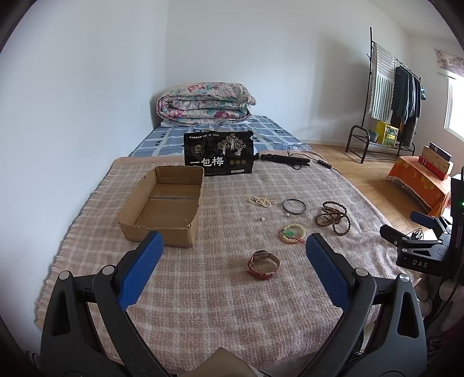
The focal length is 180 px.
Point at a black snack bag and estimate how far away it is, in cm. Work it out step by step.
Location: (219, 153)
Opposite edges: (183, 155), (254, 151)
Apparent span = sqrt((254 - 183)**2 + (155 - 151)**2) = 71 px
Actual span ~ 23.9 cm
Distance = focal length * actual span / apparent span = 180 * 23.9 / 71 = 60.6 cm
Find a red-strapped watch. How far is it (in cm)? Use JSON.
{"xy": [263, 264], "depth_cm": 32.6}
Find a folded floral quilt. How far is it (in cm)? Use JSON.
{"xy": [204, 101], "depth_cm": 121.5}
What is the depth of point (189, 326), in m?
0.211
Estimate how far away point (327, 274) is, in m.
0.077
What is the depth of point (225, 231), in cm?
39.9
